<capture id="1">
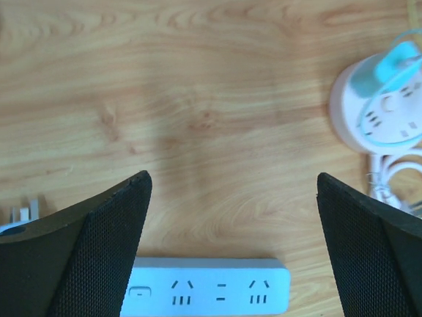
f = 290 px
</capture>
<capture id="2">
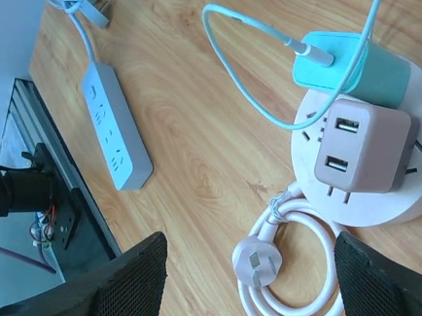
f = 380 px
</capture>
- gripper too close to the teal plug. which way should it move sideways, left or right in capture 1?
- Left
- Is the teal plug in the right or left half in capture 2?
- Right
